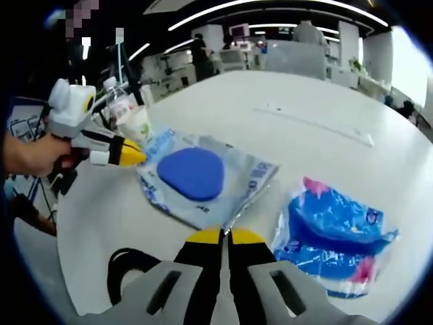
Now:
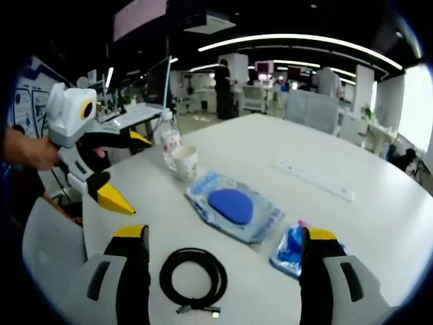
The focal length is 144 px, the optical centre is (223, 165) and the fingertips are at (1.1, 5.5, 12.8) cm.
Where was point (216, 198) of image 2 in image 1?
[166, 165]
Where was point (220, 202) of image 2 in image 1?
[172, 170]
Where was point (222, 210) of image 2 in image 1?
[175, 183]
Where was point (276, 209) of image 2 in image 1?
[261, 164]
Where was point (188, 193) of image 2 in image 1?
[136, 166]
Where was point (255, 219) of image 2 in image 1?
[228, 189]
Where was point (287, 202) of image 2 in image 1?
[281, 152]
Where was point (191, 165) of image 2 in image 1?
[139, 128]
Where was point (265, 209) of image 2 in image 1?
[243, 169]
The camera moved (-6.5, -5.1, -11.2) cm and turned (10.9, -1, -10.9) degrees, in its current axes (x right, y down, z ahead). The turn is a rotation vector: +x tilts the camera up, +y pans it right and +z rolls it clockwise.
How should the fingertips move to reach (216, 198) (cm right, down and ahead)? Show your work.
Match in image 1: (166, 165)
Lens distortion: small
Corrected for the turn = (166, 165) rotated by (-10.9, 1, 10.9) degrees = (167, 182)
Disparity in x = 167 - 216 = -49 px
Pixels from centre = 167 - 223 = -56 px
Depth = (focal length · move right - pixels from centre · move ahead) / disparity = (144 · (-6.5) - (-56) · (-11.2)) / (-49) = (-936 - 627.2) / (-49) = -1563.2 / (-49) = 31.9 cm
Right of the camera = (x - centre x) · depth / focal length = (216 - 223) · 31.9 / 144 = -1.6 cm
Down from the camera = (y - centre y) · depth / focal length = (198 - 165) · 31.9 / 144 = 7.3 cm
Offset = (right, down, depth) - fingertips = (-1.6, 7.3, 31.9) - (1.1, 5.5, 12.8) = (-2.7, 1.8, 19.1) cm
If I closed now, would that point be between the fingertips? no
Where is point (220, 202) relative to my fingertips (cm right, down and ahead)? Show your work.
Match in image 1: (172, 170)
Lens distortion: small
Corrected for the turn = (172, 170) rotated by (-10.9, 1, 10.9) degrees = (171, 188)
Disparity in x = 171 - 220 = -49 px
Pixels from centre = 171 - 223 = -52 px
Depth = (focal length · move right - pixels from centre · move ahead) / disparity = (144 · (-6.5) - (-52) · (-11.2)) / (-49) = (-936 - 582.4) / (-49) = -1518.4 / (-49) = 31.0 cm
Right of the camera ≈ -0.7 cm
Down from the camera ≈ 8.2 cm
Offset = (right, down, depth) - fingertips = (-0.7, 8.2, 31.0) - (1.1, 5.5, 12.8) = (-1.8, 2.7, 18.2) cm
If I closed now, would that point be between the fingertips? no
